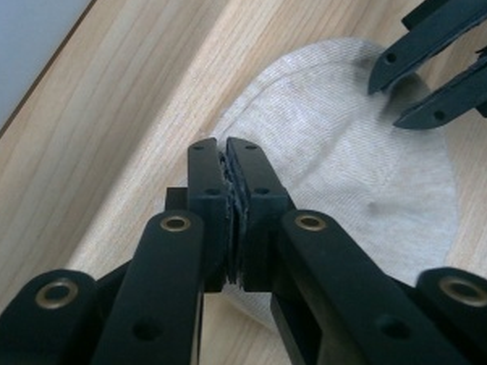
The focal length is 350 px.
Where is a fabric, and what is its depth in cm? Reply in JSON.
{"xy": [366, 172], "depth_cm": 10.4}
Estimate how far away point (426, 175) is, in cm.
10.2
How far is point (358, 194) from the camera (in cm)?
10.3
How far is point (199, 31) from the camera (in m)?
0.136
